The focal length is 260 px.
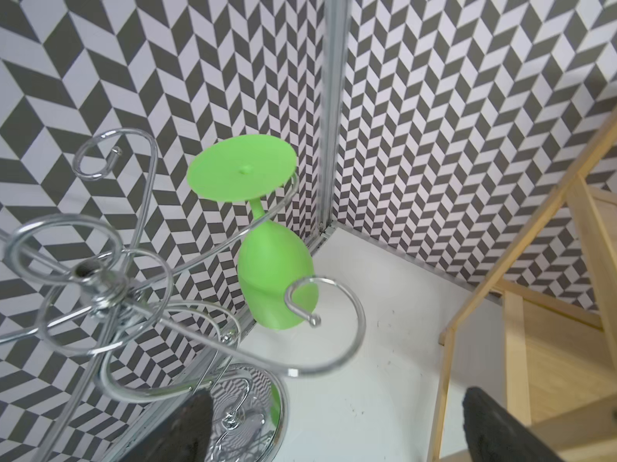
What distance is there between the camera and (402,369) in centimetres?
40.9

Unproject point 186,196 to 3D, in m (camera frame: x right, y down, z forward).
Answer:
(-0.158, -0.039, 0.354)

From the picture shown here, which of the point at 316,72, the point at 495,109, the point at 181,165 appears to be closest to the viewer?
the point at 181,165

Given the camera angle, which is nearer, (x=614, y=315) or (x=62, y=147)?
(x=614, y=315)

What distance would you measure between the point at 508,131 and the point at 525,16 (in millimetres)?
126

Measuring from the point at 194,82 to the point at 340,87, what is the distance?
27.8 cm

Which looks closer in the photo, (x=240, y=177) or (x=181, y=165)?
(x=240, y=177)

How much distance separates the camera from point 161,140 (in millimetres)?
301

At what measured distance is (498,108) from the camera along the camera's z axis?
369mm

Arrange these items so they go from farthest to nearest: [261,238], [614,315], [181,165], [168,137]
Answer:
1. [181,165]
2. [168,137]
3. [261,238]
4. [614,315]

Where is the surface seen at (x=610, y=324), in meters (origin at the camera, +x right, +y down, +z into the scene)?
(0.177, 0.051, 0.135)

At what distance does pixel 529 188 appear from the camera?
392 millimetres

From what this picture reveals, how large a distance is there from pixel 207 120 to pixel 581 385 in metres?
0.498

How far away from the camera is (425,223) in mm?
525

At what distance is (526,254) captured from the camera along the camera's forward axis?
0.456 metres

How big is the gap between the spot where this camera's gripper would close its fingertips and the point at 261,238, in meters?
0.162

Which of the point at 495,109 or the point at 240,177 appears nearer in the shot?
the point at 240,177

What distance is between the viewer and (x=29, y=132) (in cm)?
22.2

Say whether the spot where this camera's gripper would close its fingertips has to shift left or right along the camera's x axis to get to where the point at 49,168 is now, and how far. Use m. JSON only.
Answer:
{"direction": "left", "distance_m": 0.223}

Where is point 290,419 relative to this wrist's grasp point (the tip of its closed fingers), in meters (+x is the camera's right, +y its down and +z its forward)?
(-0.032, 0.202, 0.272)

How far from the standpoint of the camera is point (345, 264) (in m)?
0.566

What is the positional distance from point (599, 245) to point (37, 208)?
0.445 meters

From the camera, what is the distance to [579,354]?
0.852ft

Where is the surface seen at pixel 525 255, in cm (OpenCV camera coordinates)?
(40.7, 4.3, 45.8)

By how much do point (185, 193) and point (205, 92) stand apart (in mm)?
118

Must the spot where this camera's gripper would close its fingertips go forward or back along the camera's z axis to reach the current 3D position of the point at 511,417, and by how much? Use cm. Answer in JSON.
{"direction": "back", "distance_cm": 2.3}

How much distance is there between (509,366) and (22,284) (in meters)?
0.487
